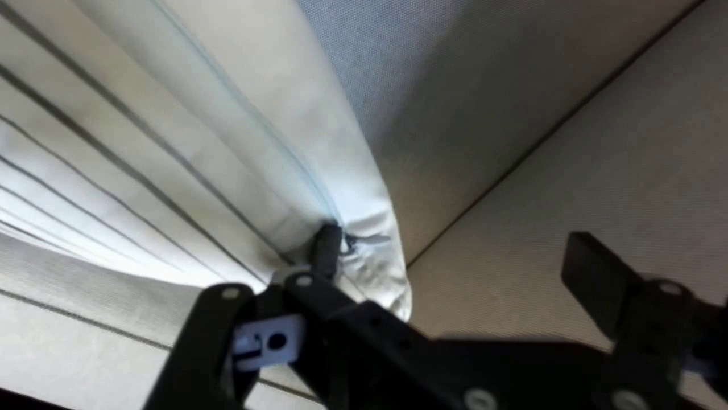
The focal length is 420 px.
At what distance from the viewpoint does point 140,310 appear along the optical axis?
368 millimetres

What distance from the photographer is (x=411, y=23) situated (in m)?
0.280

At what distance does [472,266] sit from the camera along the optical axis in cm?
33.1

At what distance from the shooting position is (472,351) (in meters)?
0.092

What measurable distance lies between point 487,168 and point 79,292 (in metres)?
0.362

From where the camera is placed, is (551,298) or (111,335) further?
(111,335)

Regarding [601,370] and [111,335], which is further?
[111,335]

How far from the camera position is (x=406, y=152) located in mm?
346

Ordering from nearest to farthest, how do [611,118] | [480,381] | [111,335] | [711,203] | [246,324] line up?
[480,381] < [246,324] < [711,203] < [611,118] < [111,335]

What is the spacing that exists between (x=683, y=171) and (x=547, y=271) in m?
0.094

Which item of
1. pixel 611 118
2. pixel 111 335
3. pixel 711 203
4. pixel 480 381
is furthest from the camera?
pixel 111 335

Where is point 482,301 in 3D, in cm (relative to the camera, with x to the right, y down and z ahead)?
(8.5, 7.1, 30.8)

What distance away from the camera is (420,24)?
28.0 centimetres

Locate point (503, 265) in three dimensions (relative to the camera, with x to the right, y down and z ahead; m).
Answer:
(0.100, 0.044, 0.307)

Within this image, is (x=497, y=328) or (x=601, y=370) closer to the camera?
(x=601, y=370)

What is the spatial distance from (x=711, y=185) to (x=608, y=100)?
103 millimetres

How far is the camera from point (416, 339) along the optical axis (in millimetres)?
87

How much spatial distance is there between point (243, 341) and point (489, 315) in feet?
0.751

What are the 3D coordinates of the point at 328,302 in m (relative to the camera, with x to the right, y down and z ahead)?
(-0.010, 0.025, 0.107)

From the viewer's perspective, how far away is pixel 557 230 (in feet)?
0.902

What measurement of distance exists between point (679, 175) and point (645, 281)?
139 millimetres

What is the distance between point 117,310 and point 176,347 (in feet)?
1.090

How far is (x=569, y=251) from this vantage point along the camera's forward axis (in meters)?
0.155
